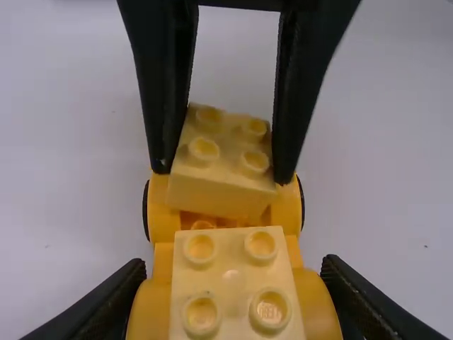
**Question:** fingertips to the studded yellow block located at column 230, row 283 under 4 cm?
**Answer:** yes

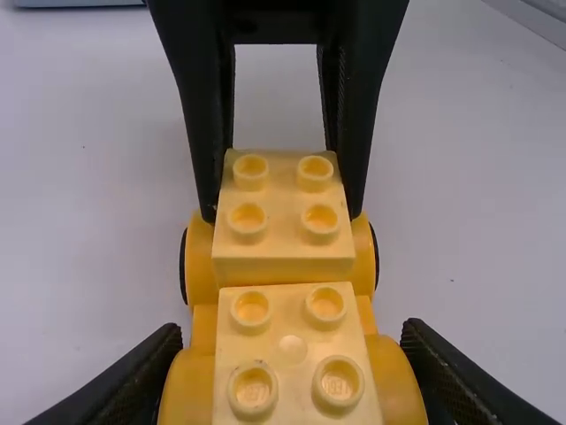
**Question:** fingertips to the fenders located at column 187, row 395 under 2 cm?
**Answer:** no

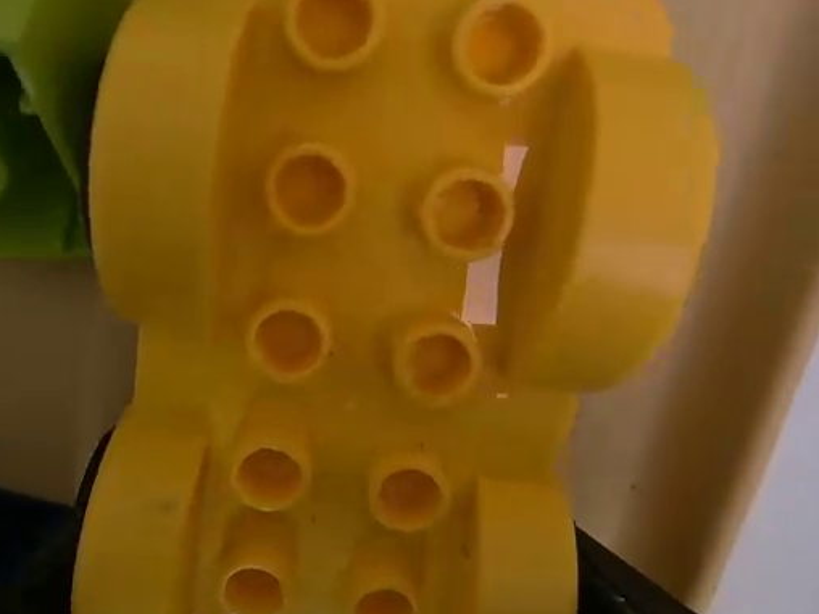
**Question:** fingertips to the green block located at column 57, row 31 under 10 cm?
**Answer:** yes

